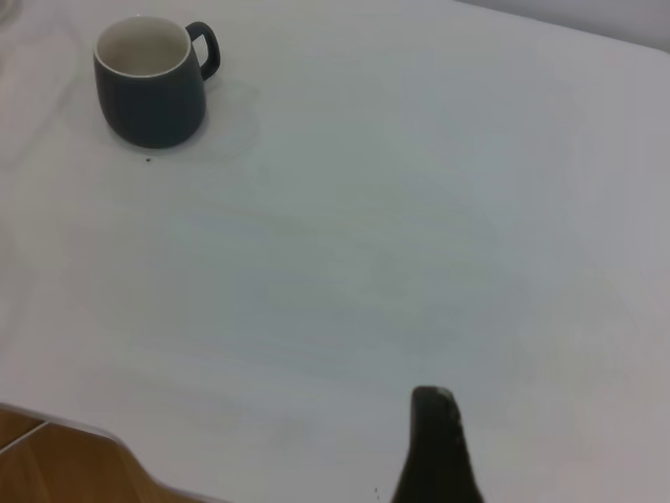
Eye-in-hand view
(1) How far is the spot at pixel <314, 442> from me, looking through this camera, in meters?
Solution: 0.464
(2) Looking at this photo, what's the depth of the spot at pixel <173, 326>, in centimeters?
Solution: 50.4
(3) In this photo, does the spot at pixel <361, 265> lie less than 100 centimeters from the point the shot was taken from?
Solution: yes
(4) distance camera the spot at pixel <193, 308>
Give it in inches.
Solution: 20.2
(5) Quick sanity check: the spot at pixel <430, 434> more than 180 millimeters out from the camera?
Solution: no
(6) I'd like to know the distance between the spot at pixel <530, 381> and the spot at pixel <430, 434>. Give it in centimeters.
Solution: 42.4
